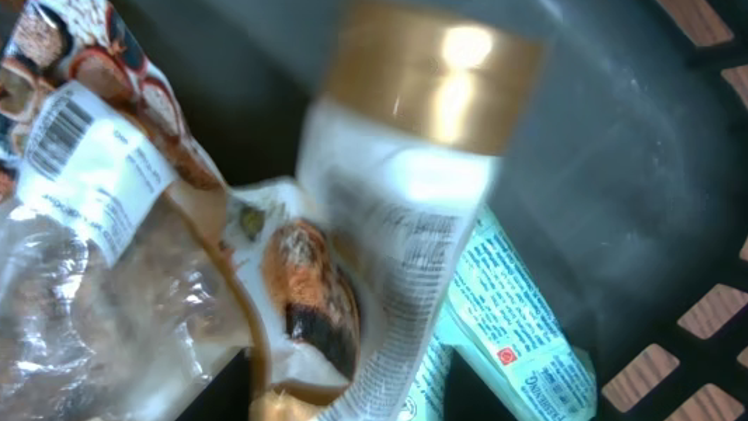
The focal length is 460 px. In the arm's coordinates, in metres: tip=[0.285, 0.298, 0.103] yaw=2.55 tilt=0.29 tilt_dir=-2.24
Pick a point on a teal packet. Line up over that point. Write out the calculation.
Teal packet: at (498, 326)
Spot straight below the gripper: (335, 371)
Offset right in the picture ≈ 0.056 m
Offset up in the picture ≈ -0.015 m, after correcting for the viewing angle (in raw pixels, the point is above the landing spot)
Picture right, in the arm's axes = (cos(yaw), sin(yaw)) = (cos(2.55), sin(2.55)) = (-0.830, 0.558)
Picture up, in the arm's axes = (-sin(yaw), cos(yaw)) = (-0.558, -0.830)
Move = offset right × picture right + offset up × picture up = 0.056 × (-0.830, 0.558) + (-0.015) × (-0.558, -0.830) = (-0.038, 0.044) m
New position = tip + move = (0.285, 0.298) + (-0.038, 0.044) = (0.247, 0.342) m
Length of the move = √((-0.038)² + 0.044²) = 0.058 m
Lined up already (within 0.02 m)? 0.058 ≥ 0.02, so no
